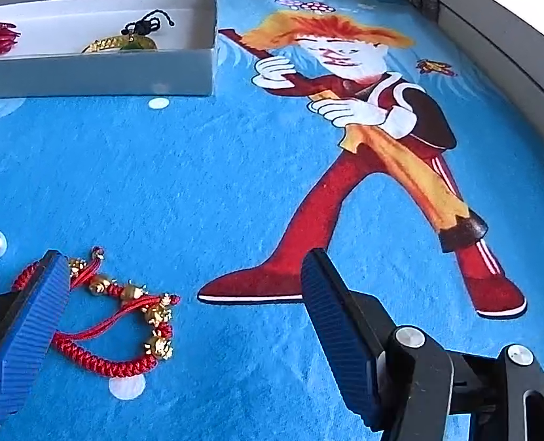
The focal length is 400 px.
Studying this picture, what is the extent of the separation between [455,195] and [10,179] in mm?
243

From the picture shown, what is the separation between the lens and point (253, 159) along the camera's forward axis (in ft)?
0.70

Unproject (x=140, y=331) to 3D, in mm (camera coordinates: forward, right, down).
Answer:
(140, -46, 42)

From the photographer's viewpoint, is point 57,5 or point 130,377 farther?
point 57,5

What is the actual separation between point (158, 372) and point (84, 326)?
1.34 inches

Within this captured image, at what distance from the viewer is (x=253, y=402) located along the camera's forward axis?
5.14 inches

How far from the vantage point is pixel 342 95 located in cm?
26.7

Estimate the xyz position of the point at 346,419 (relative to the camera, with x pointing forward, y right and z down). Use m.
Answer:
(0.130, 0.029, 0.071)

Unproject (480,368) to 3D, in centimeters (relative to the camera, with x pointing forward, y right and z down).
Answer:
(8.4, 5.2, 3.7)

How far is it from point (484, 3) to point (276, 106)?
10.07 inches

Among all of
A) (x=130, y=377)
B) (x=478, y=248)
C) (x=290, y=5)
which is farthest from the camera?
(x=290, y=5)

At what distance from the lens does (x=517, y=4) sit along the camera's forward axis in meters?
0.31

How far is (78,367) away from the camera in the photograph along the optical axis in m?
0.13

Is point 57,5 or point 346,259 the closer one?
point 346,259

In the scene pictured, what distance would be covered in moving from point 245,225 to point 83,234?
0.239 ft

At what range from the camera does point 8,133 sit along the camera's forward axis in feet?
0.67

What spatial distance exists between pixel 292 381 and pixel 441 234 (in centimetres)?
10.5

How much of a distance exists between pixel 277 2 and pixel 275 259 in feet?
1.05

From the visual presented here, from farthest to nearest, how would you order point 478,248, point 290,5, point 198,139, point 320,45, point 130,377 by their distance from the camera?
1. point 290,5
2. point 320,45
3. point 198,139
4. point 478,248
5. point 130,377

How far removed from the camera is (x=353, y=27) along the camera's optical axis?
36.4 centimetres

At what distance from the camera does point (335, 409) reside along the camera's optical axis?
0.13 metres

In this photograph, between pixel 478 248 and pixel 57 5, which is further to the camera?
pixel 57 5

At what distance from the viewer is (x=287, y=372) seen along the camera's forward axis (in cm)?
13.9
